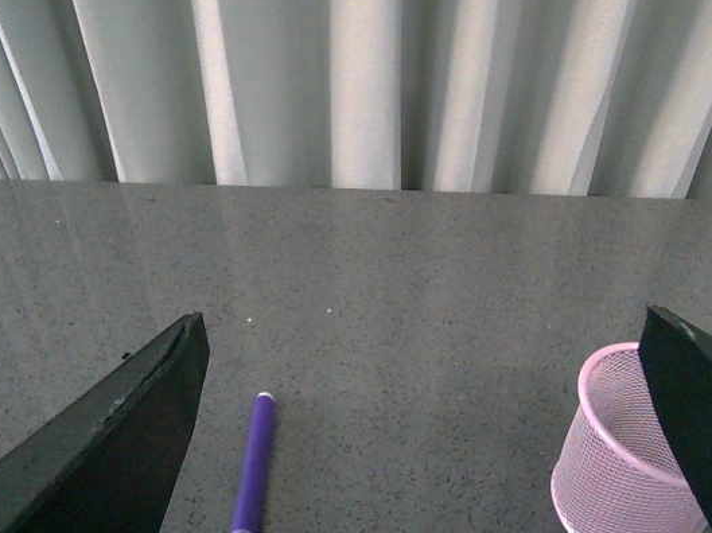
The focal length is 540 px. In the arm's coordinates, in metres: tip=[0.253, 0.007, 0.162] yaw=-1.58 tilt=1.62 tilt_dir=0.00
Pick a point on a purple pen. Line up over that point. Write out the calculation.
Purple pen: at (255, 466)
Going straight down, the gripper lands: below the image
Offset right in the image ≈ -0.074 m
Offset up in the image ≈ 0.152 m
Image right, in the arm's axes = (cos(yaw), sin(yaw)) = (cos(-1.58), sin(-1.58)) = (-0.009, -1.000)
Image up, in the arm's axes = (-sin(yaw), cos(yaw)) = (1.000, -0.009)
Move = offset right * image right + offset up * image up = -0.074 * (-0.009, -1.000) + 0.152 * (1.000, -0.009) = (0.153, 0.073) m
Goal = tip + move = (0.253, 0.007) + (0.153, 0.073) = (0.406, 0.080) m
Length of the move = sqrt(0.153^2 + 0.073^2) = 0.170 m
Lined up before the move (within 0.02 m)? 0.170 >= 0.02, so no
